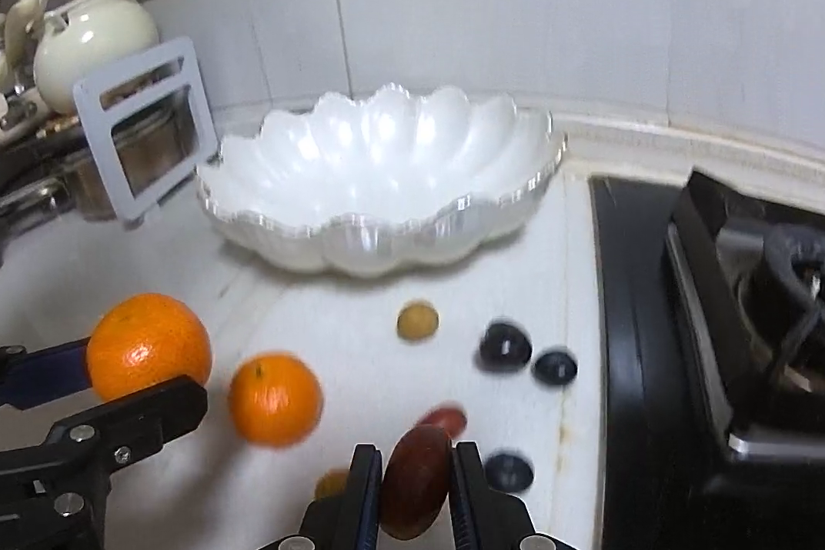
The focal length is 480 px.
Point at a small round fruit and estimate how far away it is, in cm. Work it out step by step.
Location: (276, 391)
Edges: (264, 354), (287, 446)
Apparent size = sqrt((287 - 264)**2 + (446 - 354)**2) = 95 px
Actual size ~ 4.4 cm
Depth = focal length * actual size / apparent size = 480 * 4.4 / 95 = 22.2 cm
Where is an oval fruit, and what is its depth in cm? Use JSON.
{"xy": [413, 485], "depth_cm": 10.8}
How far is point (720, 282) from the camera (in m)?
0.214
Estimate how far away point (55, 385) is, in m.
0.130
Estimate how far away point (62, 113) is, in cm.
38.8
